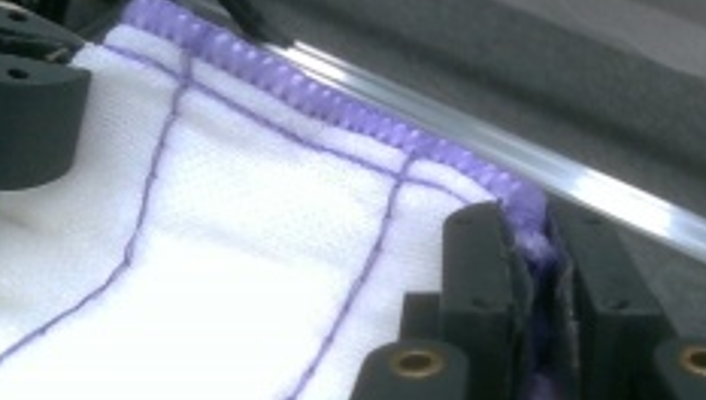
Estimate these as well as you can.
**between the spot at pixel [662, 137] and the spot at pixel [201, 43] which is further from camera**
spot at pixel [662, 137]

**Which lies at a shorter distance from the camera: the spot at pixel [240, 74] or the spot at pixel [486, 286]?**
spot at pixel [486, 286]

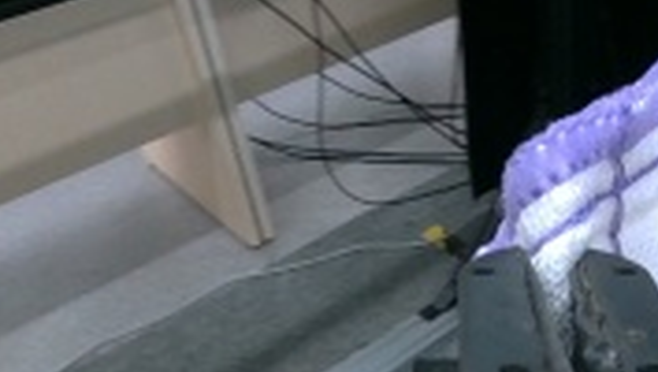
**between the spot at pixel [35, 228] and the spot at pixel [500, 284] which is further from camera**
spot at pixel [35, 228]

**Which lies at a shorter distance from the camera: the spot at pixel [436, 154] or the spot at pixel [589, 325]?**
spot at pixel [589, 325]

